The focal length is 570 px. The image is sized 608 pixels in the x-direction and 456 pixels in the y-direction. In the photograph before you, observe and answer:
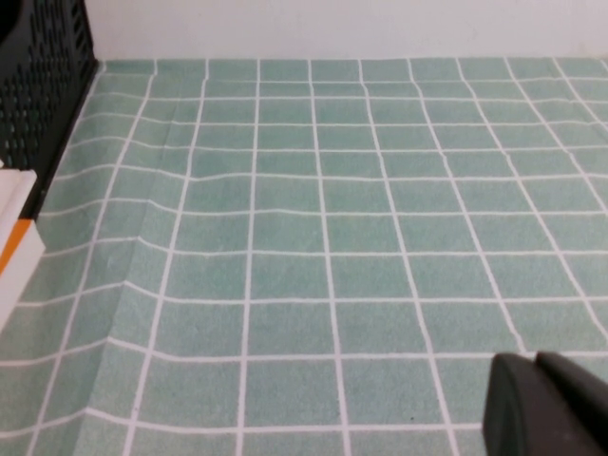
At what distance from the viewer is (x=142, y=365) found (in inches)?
11.00

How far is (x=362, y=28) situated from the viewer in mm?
529

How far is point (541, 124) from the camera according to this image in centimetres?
46.9

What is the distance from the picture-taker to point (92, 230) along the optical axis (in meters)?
0.350

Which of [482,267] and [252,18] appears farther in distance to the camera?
[252,18]

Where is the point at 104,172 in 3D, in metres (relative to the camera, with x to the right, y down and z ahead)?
(-0.132, -0.043, 0.396)

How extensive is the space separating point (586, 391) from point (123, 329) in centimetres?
24.2

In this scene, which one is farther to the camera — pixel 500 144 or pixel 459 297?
pixel 500 144

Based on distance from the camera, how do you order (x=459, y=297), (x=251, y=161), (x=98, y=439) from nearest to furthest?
(x=98, y=439), (x=459, y=297), (x=251, y=161)

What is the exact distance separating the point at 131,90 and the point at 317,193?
0.668 feet

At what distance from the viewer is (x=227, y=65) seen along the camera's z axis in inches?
20.87

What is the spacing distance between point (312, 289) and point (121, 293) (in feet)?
0.343

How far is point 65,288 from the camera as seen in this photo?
0.316 m

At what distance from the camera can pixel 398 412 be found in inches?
10.54

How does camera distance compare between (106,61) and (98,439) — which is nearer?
(98,439)

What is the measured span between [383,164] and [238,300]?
0.168 meters

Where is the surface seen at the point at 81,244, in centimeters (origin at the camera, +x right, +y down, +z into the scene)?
(-12.7, 0.5, 34.1)

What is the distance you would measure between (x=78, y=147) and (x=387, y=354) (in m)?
0.272

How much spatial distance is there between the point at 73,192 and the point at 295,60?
0.846 ft

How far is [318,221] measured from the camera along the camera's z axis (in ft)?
1.216

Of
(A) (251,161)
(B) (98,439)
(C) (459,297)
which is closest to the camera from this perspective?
(B) (98,439)

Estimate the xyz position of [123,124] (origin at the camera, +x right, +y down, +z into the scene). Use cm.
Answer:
(-13.4, -8.6, 44.6)

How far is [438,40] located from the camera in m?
0.542
